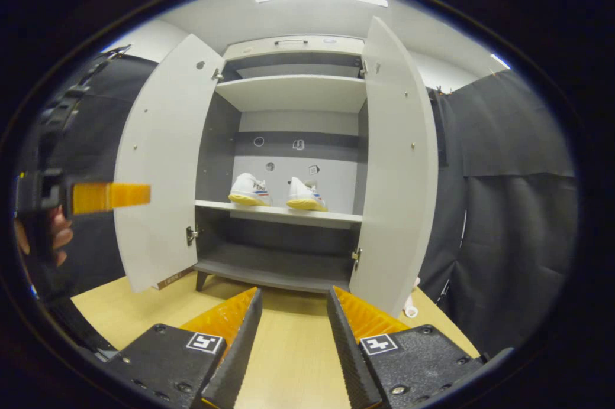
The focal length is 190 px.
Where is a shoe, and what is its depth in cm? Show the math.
Position in the image: (248, 194)
Endpoints: (231, 188), (267, 190)
Size in the image = √((267 − 231)² + (190 − 188)²) = 36 px
Physical size ≈ 8.9 cm
Distance = focal length × physical size / size in the image = 190 × 8.9 / 36 = 47.0 cm
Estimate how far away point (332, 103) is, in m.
0.57
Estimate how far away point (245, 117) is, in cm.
70.9
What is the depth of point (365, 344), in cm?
6.3
